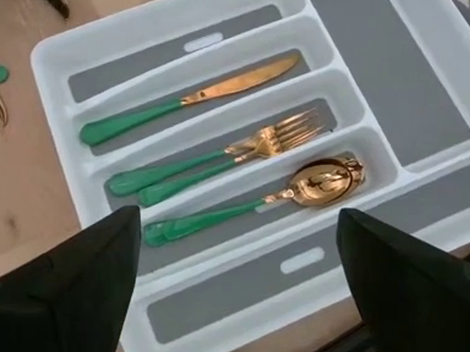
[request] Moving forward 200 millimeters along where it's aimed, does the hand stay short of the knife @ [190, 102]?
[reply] Yes.
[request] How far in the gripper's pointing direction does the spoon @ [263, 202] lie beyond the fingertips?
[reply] 22.7 centimeters.
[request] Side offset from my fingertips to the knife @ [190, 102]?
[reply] 2.4 centimeters to the left.
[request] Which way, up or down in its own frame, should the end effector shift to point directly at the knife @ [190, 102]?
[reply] Down.
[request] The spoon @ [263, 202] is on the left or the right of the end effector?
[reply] Right.
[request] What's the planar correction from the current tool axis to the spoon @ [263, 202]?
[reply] 4.3 centimeters to the right, 11.3 centimeters down.
